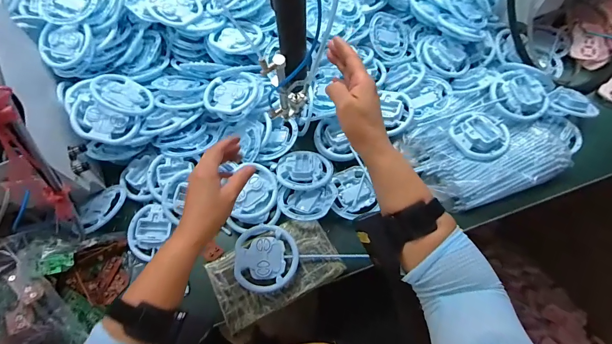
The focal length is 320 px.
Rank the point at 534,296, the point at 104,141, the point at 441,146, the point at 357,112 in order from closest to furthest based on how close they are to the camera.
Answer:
the point at 357,112 → the point at 104,141 → the point at 441,146 → the point at 534,296

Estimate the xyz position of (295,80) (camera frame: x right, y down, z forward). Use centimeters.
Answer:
(-1.5, -13.1, 45.8)

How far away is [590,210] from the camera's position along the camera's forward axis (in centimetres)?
104.6

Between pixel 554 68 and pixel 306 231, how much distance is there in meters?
0.65

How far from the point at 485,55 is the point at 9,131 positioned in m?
0.80

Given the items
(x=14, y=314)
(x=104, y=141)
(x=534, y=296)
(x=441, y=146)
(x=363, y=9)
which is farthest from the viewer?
(x=534, y=296)

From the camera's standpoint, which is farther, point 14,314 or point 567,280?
point 567,280

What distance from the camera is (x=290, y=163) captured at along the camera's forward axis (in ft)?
1.93

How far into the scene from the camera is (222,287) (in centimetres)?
51.3

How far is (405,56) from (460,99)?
0.16 meters

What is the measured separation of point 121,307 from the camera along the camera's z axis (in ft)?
1.15

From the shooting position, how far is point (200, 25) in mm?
650

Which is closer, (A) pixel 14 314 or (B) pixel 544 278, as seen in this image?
(A) pixel 14 314

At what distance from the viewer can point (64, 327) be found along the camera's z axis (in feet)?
1.52

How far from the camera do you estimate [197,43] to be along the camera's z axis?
69.8 centimetres

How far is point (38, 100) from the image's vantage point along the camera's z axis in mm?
542

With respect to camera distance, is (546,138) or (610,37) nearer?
(546,138)

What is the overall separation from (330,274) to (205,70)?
0.48 meters

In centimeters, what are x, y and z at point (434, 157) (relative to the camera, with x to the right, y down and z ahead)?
(24.5, -2.7, 61.1)

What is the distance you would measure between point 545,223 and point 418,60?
941 millimetres

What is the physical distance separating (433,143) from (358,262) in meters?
0.28

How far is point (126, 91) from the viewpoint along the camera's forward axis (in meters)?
0.59

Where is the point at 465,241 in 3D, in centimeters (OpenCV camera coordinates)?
(18.3, 8.0, 36.8)
